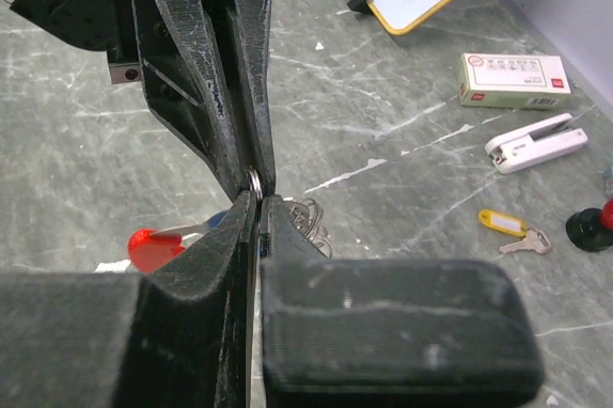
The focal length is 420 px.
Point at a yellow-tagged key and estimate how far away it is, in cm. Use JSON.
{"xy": [498, 221], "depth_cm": 42.6}
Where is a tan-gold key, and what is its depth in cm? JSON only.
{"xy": [535, 242], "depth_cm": 42.0}
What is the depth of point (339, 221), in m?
0.435
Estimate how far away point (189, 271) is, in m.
0.080
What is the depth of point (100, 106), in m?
0.507
